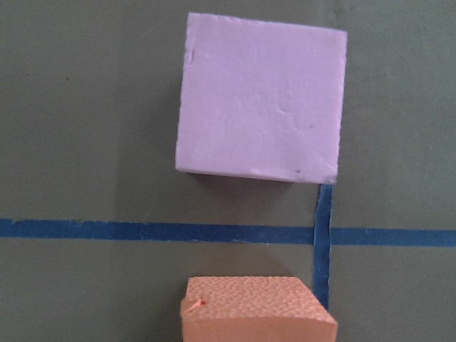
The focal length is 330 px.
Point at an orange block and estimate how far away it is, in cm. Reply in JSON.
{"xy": [256, 311], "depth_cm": 13.1}
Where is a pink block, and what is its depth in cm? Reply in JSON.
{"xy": [261, 106], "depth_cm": 12.6}
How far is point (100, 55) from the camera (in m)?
0.179
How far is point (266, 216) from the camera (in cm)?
18.4
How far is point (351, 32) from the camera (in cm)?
19.1
